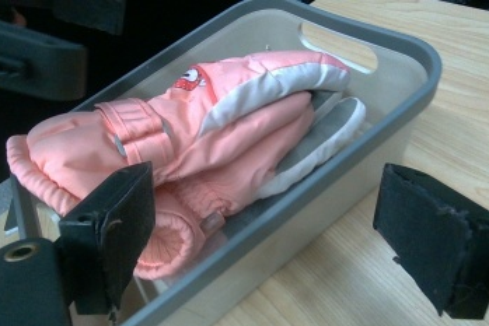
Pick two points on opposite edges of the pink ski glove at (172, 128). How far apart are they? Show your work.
Physical span ≈ 18.1 cm
Edges: (22, 183), (344, 66)
Span in pixels = √((344 - 22)² + (183 - 66)²) = 343 px
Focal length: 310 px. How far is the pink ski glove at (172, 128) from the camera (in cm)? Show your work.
Depth = focal length · physical span / span in pixels = 310 · 18.1 / 343 = 16.4 cm
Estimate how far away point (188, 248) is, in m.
0.16
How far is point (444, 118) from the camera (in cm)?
25.2
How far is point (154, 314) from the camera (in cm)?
13.6
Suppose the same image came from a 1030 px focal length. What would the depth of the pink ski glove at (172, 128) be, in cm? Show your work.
Depth = focal length · physical span / span in pixels = 1030 · 18.1 / 343 = 54.4 cm
